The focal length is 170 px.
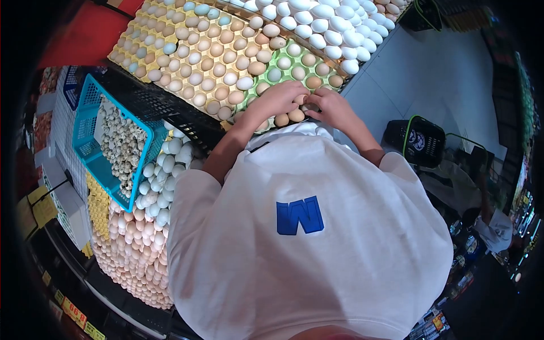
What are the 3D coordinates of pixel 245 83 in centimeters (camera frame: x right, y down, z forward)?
(-8.9, -23.4, 40.1)

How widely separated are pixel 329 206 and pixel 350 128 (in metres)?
0.21

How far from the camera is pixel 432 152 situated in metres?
1.11

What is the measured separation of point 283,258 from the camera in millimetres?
160

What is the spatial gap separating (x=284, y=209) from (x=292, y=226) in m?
0.03

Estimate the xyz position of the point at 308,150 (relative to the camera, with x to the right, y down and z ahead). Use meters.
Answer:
(0.046, -0.038, 0.282)

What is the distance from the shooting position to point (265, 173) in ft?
0.95

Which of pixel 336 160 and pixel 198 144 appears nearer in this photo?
pixel 336 160

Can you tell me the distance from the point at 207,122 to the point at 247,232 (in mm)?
404

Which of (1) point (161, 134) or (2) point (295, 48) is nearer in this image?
(2) point (295, 48)

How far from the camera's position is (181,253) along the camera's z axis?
18.4 centimetres

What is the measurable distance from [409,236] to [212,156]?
1.224 ft

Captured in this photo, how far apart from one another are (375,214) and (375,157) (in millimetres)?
214

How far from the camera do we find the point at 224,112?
0.42m

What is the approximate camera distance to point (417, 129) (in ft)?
3.86

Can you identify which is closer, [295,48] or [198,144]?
[295,48]

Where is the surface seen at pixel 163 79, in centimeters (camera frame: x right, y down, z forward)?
(-34.1, -27.6, 36.7)

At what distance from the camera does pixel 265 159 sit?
0.33 meters

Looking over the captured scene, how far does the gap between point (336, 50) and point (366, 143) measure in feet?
0.87

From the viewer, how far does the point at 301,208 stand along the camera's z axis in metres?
0.21

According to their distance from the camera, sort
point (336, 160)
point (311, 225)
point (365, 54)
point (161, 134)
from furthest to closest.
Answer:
point (161, 134) → point (365, 54) → point (336, 160) → point (311, 225)

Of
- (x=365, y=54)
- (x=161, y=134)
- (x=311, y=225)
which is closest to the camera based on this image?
(x=311, y=225)

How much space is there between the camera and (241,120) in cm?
35.2
